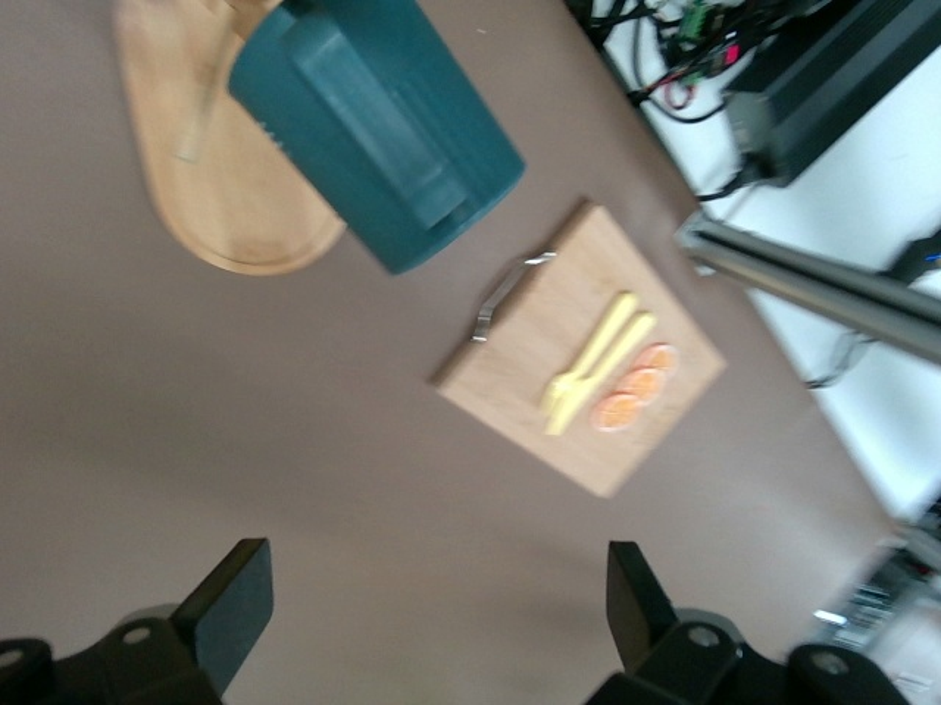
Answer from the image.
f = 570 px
Side offset from my fingertips to the bamboo cutting board near column 497, row 378? Roughly is fine. Tell me briefly.
Best guess: 3 centimeters right.

How much farther forward along the gripper's axis is the bamboo cutting board near column 497, row 378 than the fingertips? Roughly is fine. Tell me briefly.
Around 43 centimeters to go.

